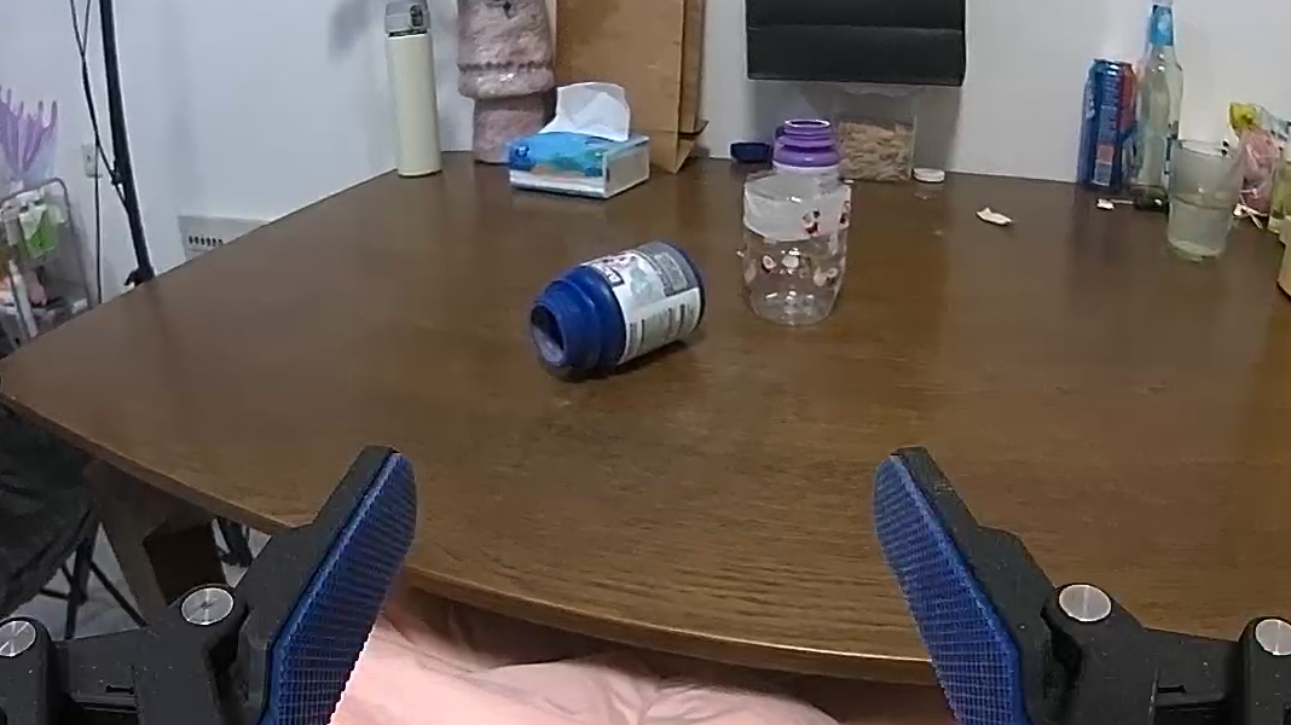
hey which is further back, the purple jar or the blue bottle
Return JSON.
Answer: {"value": "purple jar"}
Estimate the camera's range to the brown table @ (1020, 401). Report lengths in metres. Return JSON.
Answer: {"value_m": 0.382}
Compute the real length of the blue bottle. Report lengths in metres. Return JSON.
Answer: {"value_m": 0.109}
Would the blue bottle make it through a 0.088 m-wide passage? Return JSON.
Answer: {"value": true}
